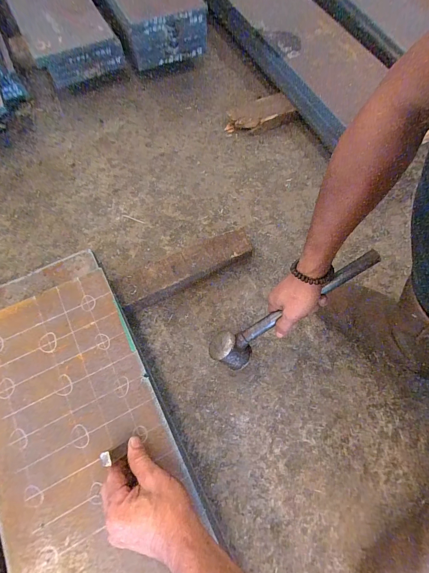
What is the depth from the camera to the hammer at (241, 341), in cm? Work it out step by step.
Opposite edges: (210, 356), (380, 260)
Actual size across the line of sight ≈ 32.2 cm
Apparent size = √((380 − 210)² + (356 − 260)²) = 195 px
Focal length ≈ 290 px
Depth = focal length × actual size / apparent size = 290 × 32.2 / 195 = 47.9 cm
